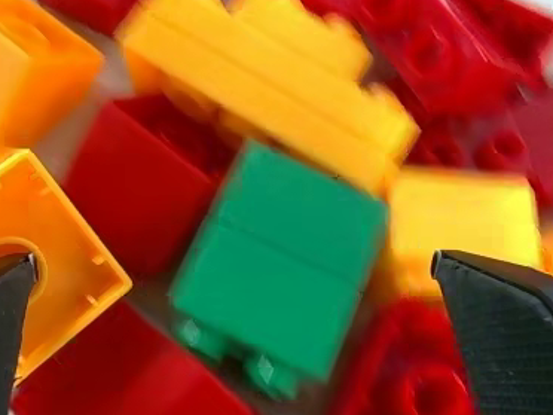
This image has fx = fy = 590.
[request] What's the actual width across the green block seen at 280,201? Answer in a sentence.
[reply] In reality, the green block seen at 280,201 is 18 millimeters wide.
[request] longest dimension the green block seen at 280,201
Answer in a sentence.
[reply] The overall length of the green block seen at 280,201 works out to 32 millimeters.
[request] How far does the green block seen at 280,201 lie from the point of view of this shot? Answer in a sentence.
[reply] The green block seen at 280,201 has a depth from the camera of 114 millimeters.
